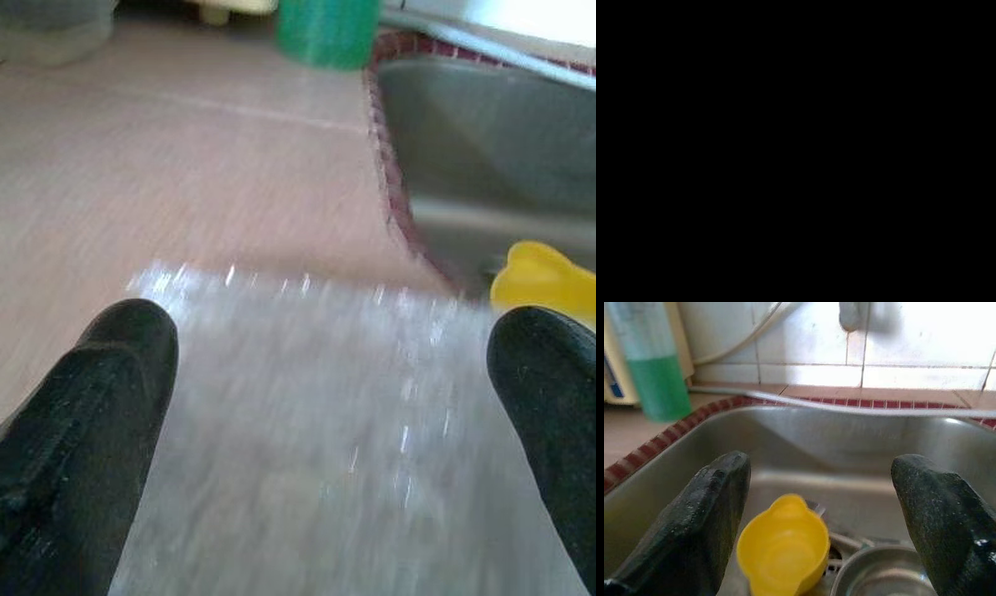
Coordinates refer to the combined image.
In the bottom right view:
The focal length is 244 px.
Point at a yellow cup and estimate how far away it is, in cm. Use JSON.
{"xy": [783, 548], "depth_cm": 29.7}
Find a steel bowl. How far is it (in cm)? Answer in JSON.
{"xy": [886, 578], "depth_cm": 27.6}
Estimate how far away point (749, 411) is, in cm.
38.8
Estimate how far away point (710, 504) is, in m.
0.06
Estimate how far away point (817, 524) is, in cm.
29.5
